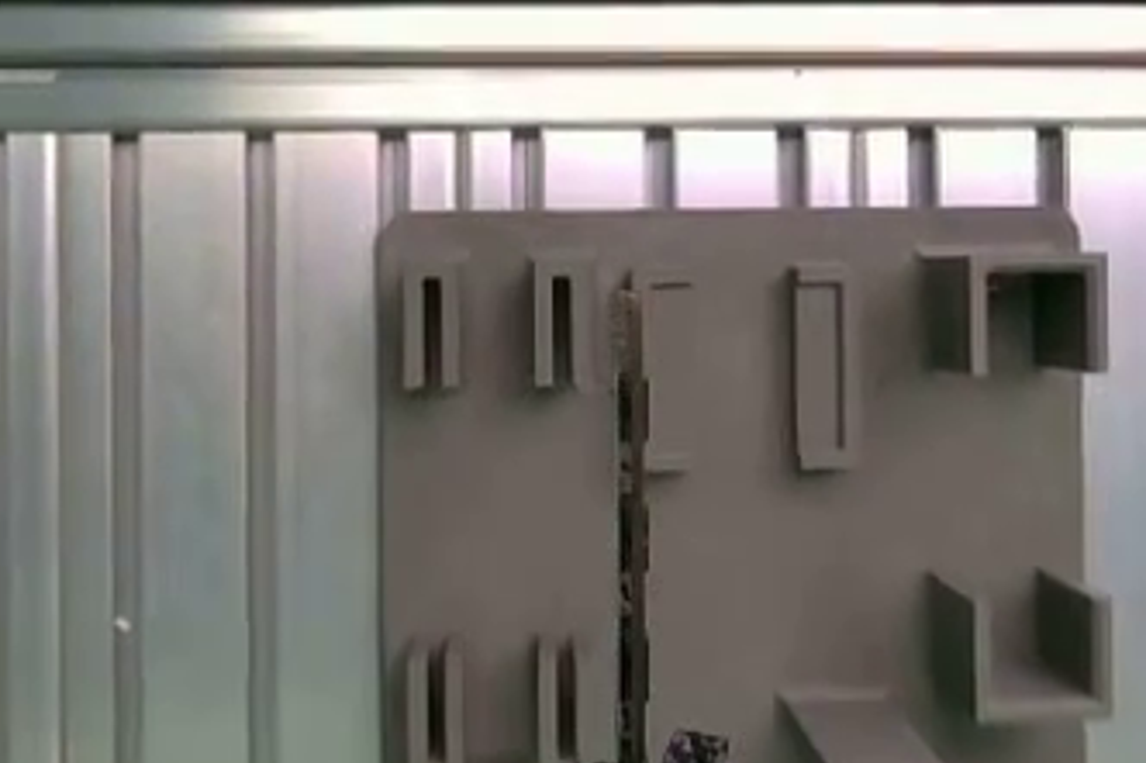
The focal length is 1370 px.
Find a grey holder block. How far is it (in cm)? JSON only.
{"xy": [1002, 668], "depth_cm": 39.3}
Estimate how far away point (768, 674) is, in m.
0.401
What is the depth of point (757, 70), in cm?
41.1
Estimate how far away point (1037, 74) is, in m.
0.414
